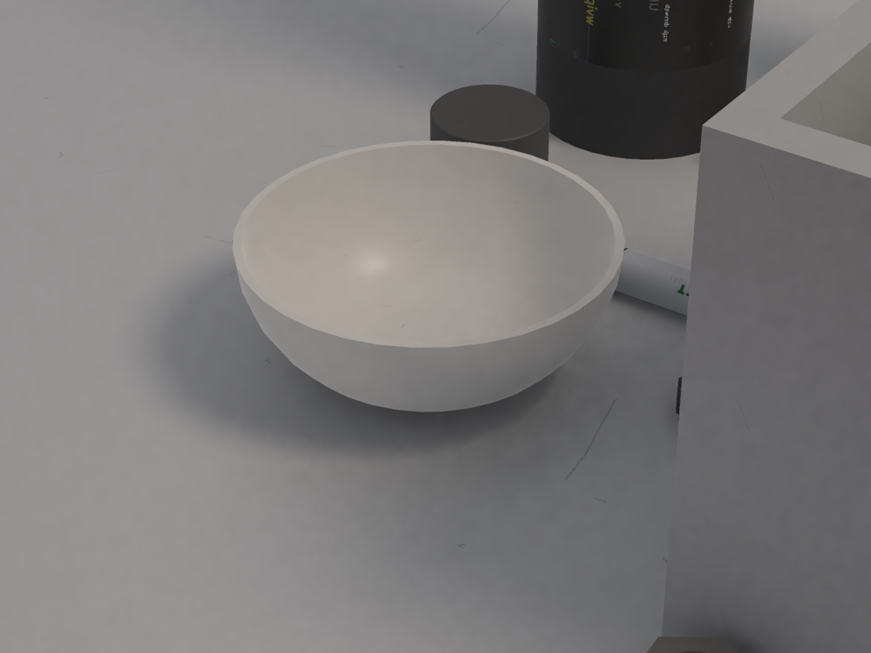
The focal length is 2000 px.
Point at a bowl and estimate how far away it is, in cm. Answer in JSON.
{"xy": [428, 270], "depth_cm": 72.7}
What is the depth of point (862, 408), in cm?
49.6
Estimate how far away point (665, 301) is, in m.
0.71
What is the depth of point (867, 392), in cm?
49.3
